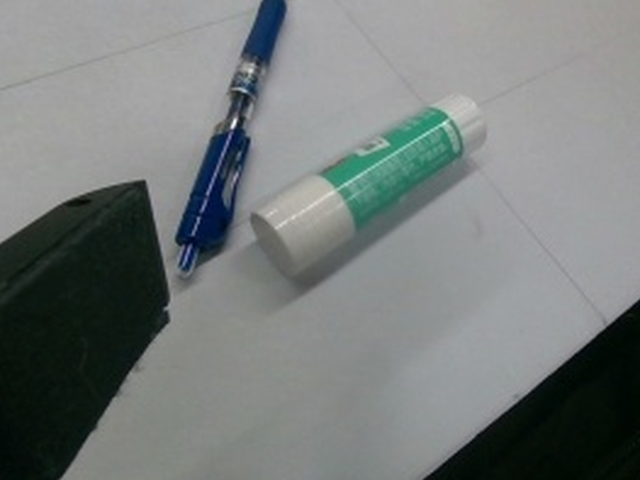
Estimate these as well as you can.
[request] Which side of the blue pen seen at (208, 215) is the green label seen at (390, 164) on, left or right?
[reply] right
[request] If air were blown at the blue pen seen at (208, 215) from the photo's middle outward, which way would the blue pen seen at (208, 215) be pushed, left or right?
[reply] left
